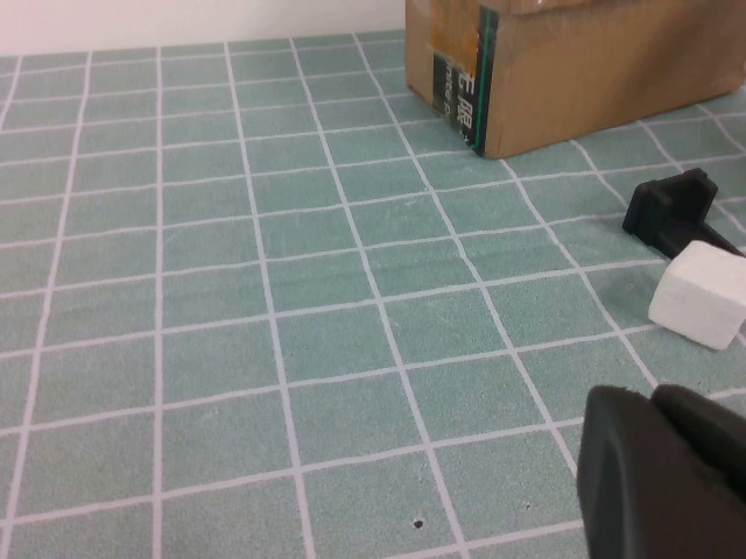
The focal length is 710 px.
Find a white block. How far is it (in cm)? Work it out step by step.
Location: (697, 303)
Edge pixels: (686, 337), (723, 250)
Span in the image = √((723 - 686)² + (337 - 250)²) = 95 px
Real span ≈ 4.0 cm
Distance = focal length × real span / span in the image = 710 × 4.0 / 95 = 29.9 cm
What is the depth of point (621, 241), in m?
0.35
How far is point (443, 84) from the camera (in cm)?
42.2
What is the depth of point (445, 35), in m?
0.40
